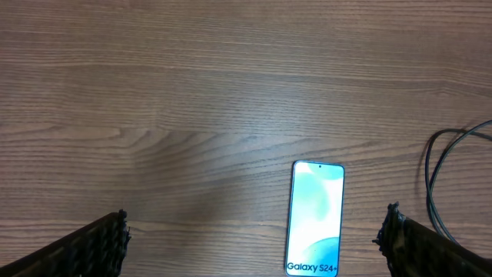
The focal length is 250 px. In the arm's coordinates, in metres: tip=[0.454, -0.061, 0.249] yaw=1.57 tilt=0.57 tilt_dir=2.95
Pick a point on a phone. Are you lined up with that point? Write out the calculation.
Phone: pixel (317, 195)
Spot straight below the gripper: (223, 182)
Gap right in the picture: about 0.131 m
Gap up in the picture: about -0.016 m
Picture right, in the arm's axes = (cos(yaw), sin(yaw)) = (cos(1.57), sin(1.57)) = (0.001, 1.000)
Picture up, in the arm's axes = (-sin(yaw), cos(yaw)) = (-1.000, 0.001)
Move = gap right * picture right + gap up * picture up = 0.131 * (0.001, 1.000) + (-0.016) * (-1.000, 0.001) = (0.016, 0.131) m
New position = tip + move = (0.454, -0.061) + (0.016, 0.131) = (0.470, 0.070) m
Distance to move = sqrt(0.016^2 + 0.131^2) = 0.132 m
Lined up (within 0.02 m)? 0.132 >= 0.02, so no
